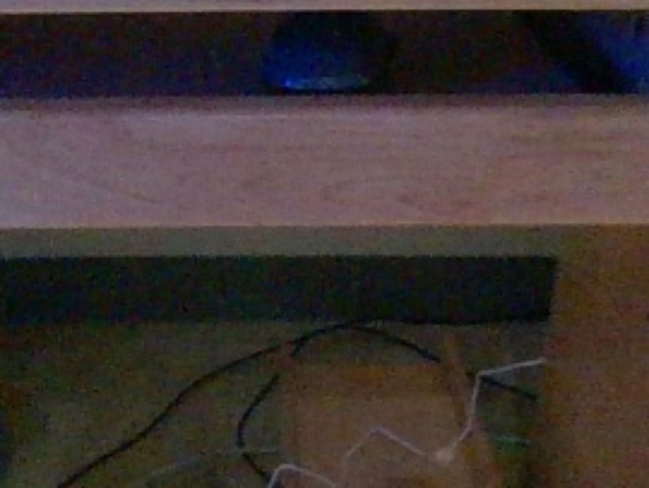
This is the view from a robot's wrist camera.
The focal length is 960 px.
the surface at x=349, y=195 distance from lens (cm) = 38.0
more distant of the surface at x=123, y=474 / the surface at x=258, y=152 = surface at x=123, y=474
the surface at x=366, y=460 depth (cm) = 116.3
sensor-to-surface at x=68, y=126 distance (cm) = 36.8
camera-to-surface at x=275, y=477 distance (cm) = 120.8
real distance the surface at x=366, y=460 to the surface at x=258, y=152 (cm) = 84.9
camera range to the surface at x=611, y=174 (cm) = 37.3
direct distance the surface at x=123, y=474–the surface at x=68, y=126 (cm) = 98.6
